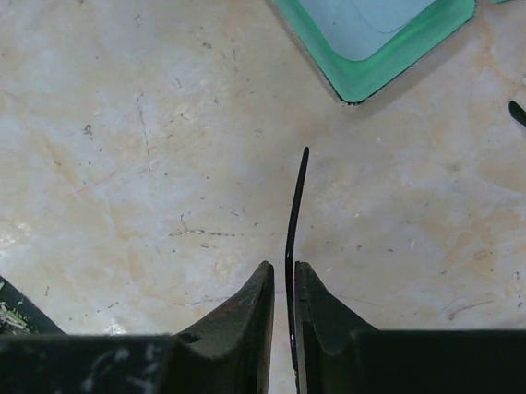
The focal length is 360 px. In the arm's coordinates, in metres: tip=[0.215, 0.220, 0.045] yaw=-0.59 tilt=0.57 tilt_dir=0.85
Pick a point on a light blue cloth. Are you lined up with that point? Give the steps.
Light blue cloth: pixel (355, 23)
Where the gripper would land: (281, 238)
Offset right in the image: about 0.031 m
Offset up in the image: about 0.098 m
Image right, in the arm's axes = (cos(yaw), sin(yaw)) = (cos(-0.59), sin(-0.59)) = (0.831, -0.556)
Image up, in the arm's axes = (-sin(yaw), cos(yaw)) = (0.556, 0.831)
Move = offset right * image right + offset up * image up = 0.031 * (0.831, -0.556) + 0.098 * (0.556, 0.831) = (0.080, 0.064) m
Goal = tip + move = (0.215, 0.220) + (0.080, 0.064) = (0.295, 0.284) m
Distance to move = sqrt(0.080^2 + 0.064^2) = 0.102 m
Lined up (within 0.02 m)? 0.102 >= 0.02, so no
